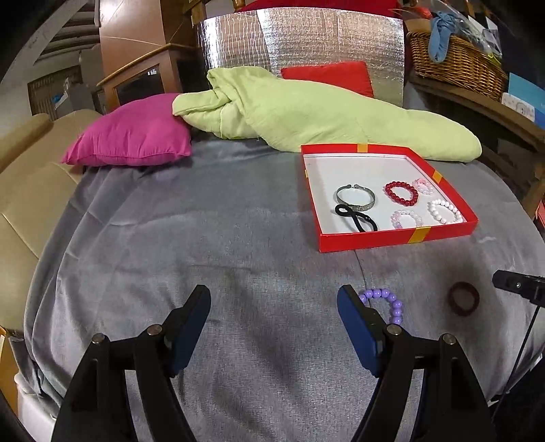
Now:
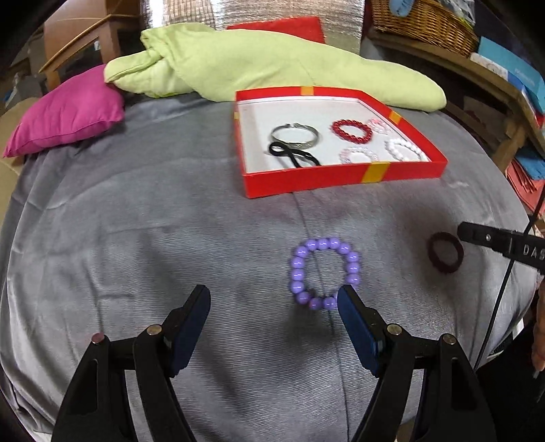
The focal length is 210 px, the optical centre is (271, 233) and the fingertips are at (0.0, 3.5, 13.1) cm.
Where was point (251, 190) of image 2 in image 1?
[324, 247]
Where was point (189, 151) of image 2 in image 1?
[262, 200]
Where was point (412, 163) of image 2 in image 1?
[449, 225]
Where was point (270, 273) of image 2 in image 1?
[336, 313]
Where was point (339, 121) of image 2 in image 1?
[391, 183]
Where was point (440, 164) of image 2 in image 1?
[472, 223]
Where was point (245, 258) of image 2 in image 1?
[319, 301]
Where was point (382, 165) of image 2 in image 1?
[424, 229]
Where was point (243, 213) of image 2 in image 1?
[317, 265]
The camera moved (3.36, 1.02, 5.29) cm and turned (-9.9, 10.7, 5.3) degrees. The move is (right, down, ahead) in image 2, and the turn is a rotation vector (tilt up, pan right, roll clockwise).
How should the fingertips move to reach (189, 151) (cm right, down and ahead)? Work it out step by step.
Match in image 1: (262, 200)
Lens distortion: too large to triangulate
Depth by eye ≈ 25.9 cm
Right of the camera ≈ -11.4 cm
Down from the camera ≈ -11.4 cm
From the fingertips = (right, down, depth) − fingertips = (-11.4, -11.4, 25.9) − (0.0, 3.5, 13.1) = (-11.4, -14.9, 12.8) cm
Would the fingertips close on that exact spot? no
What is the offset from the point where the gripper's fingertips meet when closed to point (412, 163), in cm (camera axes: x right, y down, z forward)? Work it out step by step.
Match in image 1: (449, 225)
Lens distortion: too large to triangulate
Depth by eye ≈ 18.8 cm
Right of the camera ≈ 15.9 cm
Down from the camera ≈ -7.9 cm
From the fingertips = (right, down, depth) − fingertips = (15.9, -7.9, 18.8) − (0.0, 3.5, 13.1) = (15.9, -11.4, 5.7) cm
Would the fingertips close on that exact spot? no
